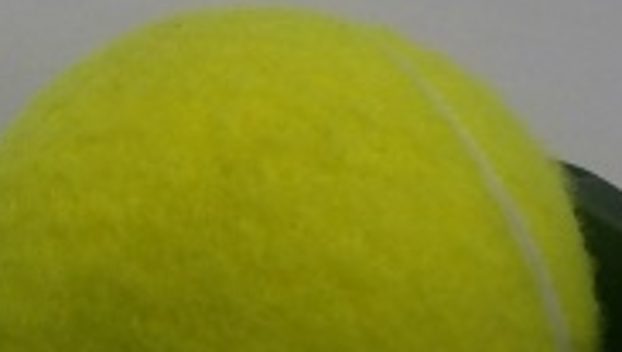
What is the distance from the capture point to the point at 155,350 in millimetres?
52

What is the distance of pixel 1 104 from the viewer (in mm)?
134

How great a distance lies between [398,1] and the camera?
7.14 inches

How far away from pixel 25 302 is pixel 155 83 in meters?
0.020

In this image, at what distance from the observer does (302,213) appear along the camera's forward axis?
5.3 cm

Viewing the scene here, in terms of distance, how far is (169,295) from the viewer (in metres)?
0.052

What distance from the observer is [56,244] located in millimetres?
53

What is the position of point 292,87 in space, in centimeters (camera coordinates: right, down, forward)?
(-0.2, -0.7, 5.7)

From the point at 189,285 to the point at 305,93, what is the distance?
0.017m

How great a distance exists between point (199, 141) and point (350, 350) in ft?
0.060

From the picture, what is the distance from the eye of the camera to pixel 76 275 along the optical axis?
5.3 centimetres

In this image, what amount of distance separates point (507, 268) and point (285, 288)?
18 millimetres

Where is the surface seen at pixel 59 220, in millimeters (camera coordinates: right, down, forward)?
(-19, 3, 53)

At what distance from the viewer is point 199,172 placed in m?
0.053

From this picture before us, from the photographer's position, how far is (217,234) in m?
0.052

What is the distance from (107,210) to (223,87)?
1.3 centimetres

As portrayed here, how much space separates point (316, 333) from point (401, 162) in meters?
0.014

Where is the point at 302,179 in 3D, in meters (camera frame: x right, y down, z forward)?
(-0.001, 0.000, 0.054)
